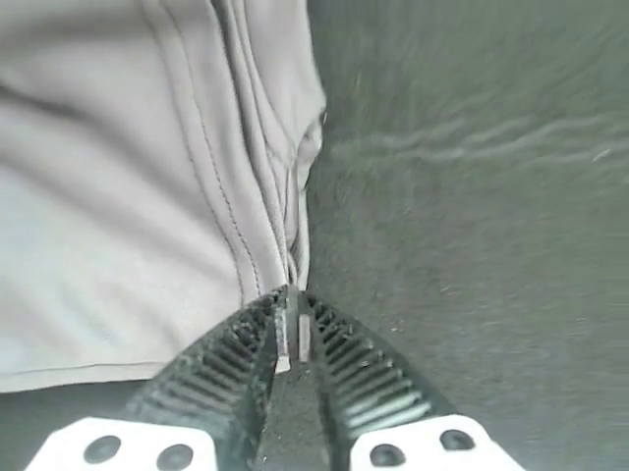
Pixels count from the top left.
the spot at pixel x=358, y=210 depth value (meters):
0.175
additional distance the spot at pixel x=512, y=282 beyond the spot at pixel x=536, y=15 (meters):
0.027
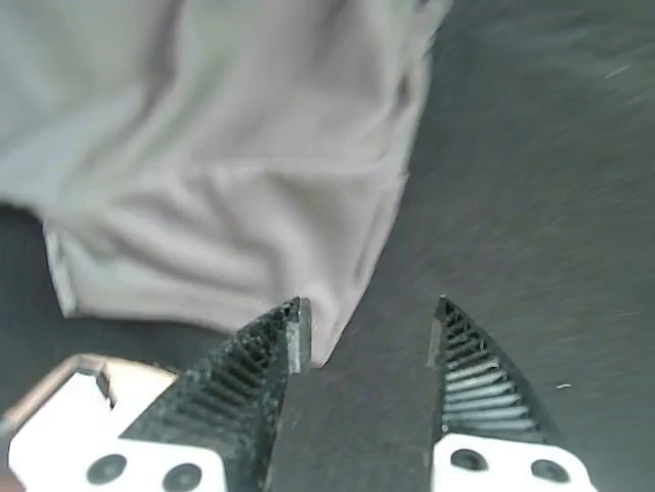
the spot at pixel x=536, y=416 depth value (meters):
0.074
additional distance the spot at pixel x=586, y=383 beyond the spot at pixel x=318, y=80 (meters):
0.064
